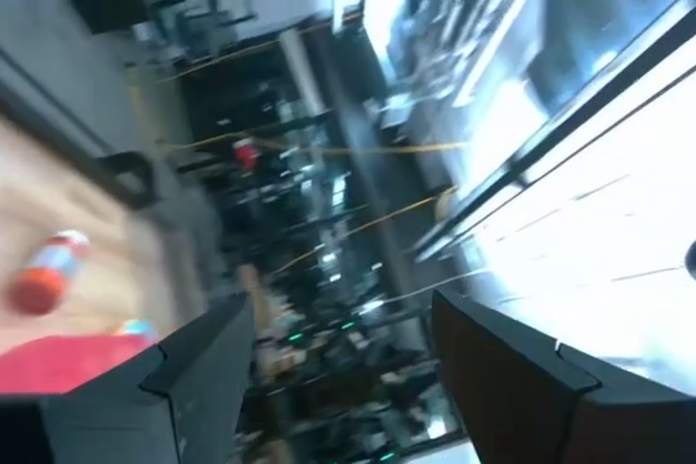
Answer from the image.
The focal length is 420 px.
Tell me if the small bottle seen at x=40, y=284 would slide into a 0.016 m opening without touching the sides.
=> no
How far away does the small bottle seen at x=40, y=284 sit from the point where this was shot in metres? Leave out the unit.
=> 0.32
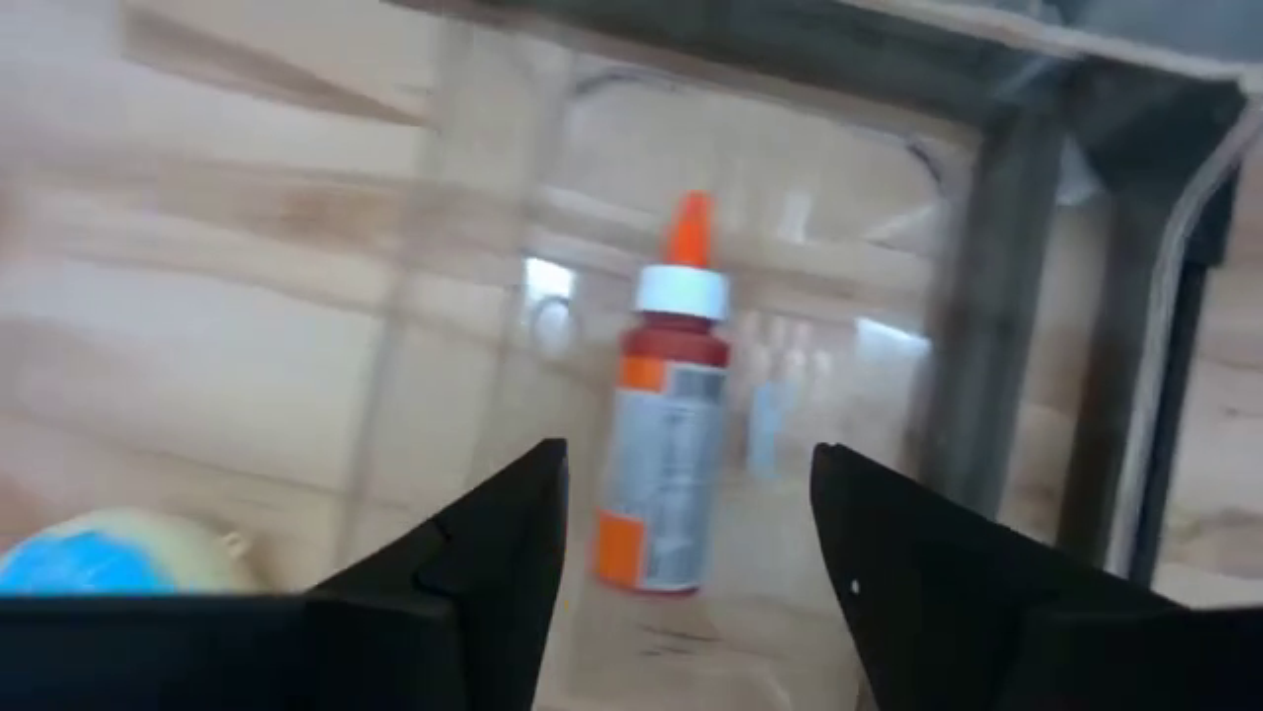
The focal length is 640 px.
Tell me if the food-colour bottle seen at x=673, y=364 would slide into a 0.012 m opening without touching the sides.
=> no
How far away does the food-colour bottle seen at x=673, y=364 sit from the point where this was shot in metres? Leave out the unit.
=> 0.18
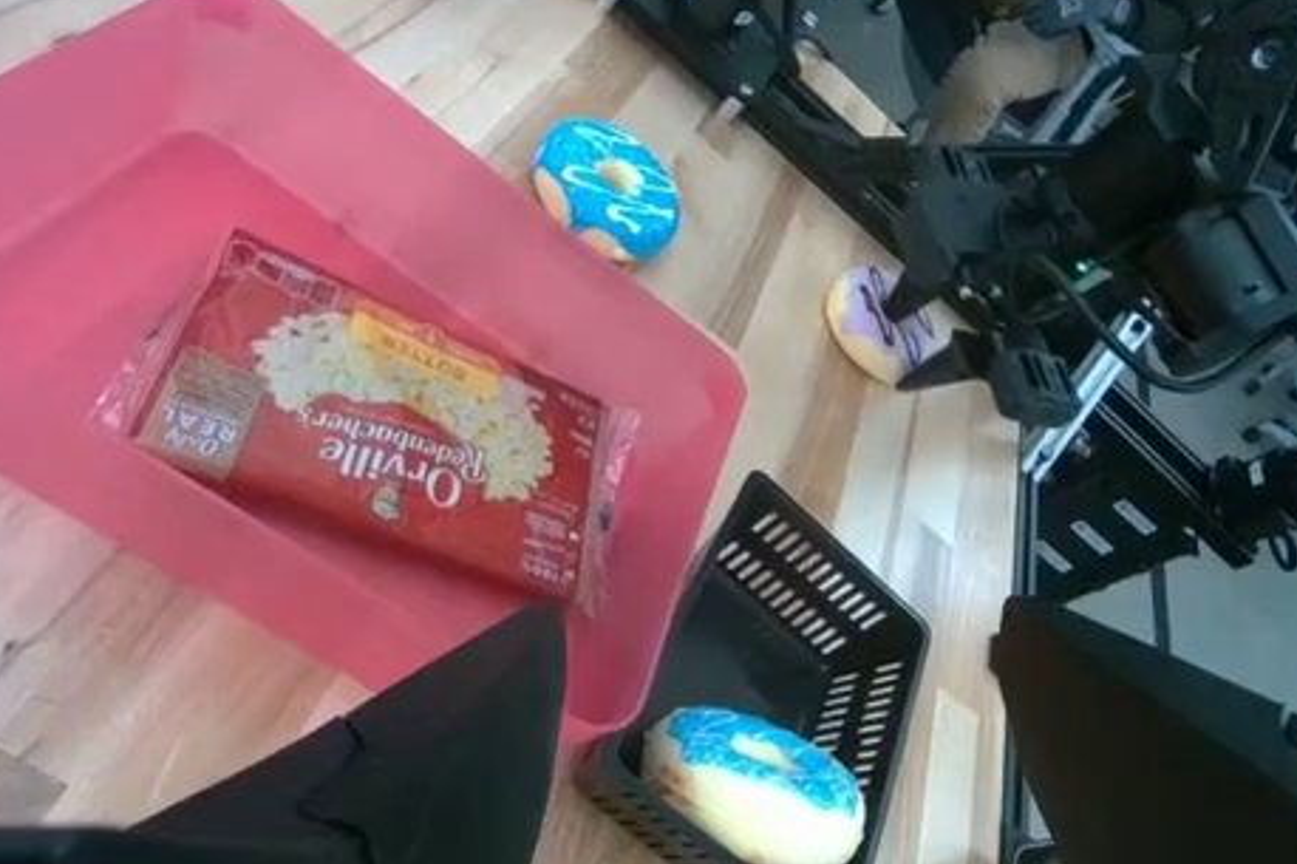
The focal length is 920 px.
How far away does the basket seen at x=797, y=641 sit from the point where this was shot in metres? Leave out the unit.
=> 0.44
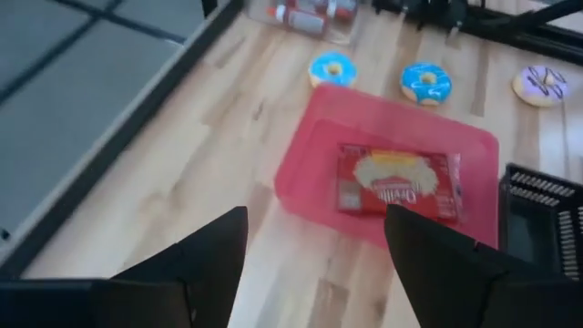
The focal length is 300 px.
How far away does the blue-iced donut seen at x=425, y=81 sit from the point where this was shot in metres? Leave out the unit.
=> 0.49
